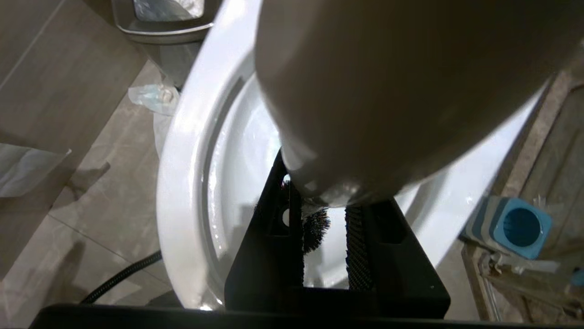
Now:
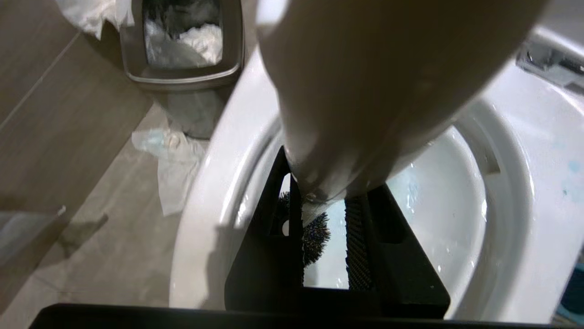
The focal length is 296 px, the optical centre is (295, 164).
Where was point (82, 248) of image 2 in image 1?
[89, 191]
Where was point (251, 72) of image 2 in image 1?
[221, 21]
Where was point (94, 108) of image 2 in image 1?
[91, 62]
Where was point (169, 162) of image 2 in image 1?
[164, 116]
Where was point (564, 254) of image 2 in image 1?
[480, 178]
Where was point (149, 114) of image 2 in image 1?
[144, 70]
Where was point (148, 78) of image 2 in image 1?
[137, 31]
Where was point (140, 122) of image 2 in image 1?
[136, 77]
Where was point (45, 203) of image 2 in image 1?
[53, 149]
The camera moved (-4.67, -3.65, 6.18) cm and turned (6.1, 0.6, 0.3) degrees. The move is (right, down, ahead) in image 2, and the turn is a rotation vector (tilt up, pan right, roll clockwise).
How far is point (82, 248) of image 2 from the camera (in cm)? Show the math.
Same point in image 1: (89, 191)
Lens distortion: small
With the camera's turn undone = (89, 191) rotated by (-6.1, -0.6, -0.3) degrees = (81, 225)
Disparity in y = 225 − 248 = -23 px
Pixels from centre = 225 − 164 = 61 px
Depth = (focal length × move down − pixels from centre × move ahead) / disparity = (296 × (-3.65) − 61 × 6.18) / (-23) = (-1080.4 − 376.98) / (-23) = -1457.38 / (-23) = 63.4 cm
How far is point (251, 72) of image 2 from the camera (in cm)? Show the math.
Same point in image 1: (221, 21)
Lens distortion: small
With the camera's turn undone = (221, 21) rotated by (-6.1, -0.6, -0.3) degrees = (220, 58)
Disparity in x = 220 − 251 = -31 px
Pixels from centre = 220 − 295 = -75 px
Depth = (focal length × move right − pixels from centre × move ahead) / disparity = (296 × (-4.67) − (-75) × 6.18) / (-31) = (-1382.32 − (-463.5)) / (-31) = -918.82 / (-31) = 29.6 cm
